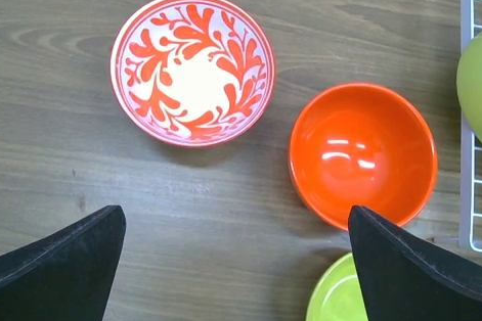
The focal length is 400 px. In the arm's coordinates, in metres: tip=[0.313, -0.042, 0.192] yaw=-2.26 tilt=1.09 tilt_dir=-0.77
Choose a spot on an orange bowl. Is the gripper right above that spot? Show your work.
Orange bowl: pixel (362, 149)
Spot straight below the gripper: (210, 234)
Offset right in the picture ≈ 0.118 m
Offset up in the picture ≈ 0.066 m
Picture right, in the arm's axes = (cos(yaw), sin(yaw)) = (cos(-2.26), sin(-2.26)) = (-0.636, -0.772)
Picture up, in the arm's axes = (-sin(yaw), cos(yaw)) = (0.772, -0.636)
Move = offset right * picture right + offset up * picture up = 0.118 * (-0.636, -0.772) + 0.066 * (0.772, -0.636) = (-0.024, -0.133) m
Goal = tip + move = (0.313, -0.042) + (-0.024, -0.133) = (0.289, -0.175) m
Length of the move = sqrt((-0.024)^2 + (-0.133)^2) = 0.135 m
Lined up (within 0.02 m)? 0.135 >= 0.02, so no
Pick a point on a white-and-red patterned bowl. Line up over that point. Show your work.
White-and-red patterned bowl: pixel (193, 60)
Spot straight below the gripper: (210, 234)
Offset right in the picture ≈ -0.018 m
Offset up in the picture ≈ 0.138 m
Picture right, in the arm's axes = (cos(yaw), sin(yaw)) = (cos(-2.26), sin(-2.26)) = (-0.636, -0.772)
Picture up, in the arm's axes = (-sin(yaw), cos(yaw)) = (0.772, -0.636)
Move = offset right * picture right + offset up * picture up = -0.018 * (-0.636, -0.772) + 0.138 * (0.772, -0.636) = (0.118, -0.074) m
Goal = tip + move = (0.313, -0.042) + (0.118, -0.074) = (0.431, -0.116) m
Length of the move = sqrt(0.118^2 + (-0.074)^2) = 0.139 m
Lined up before moving (within 0.02 m)? 0.139 >= 0.02, so no
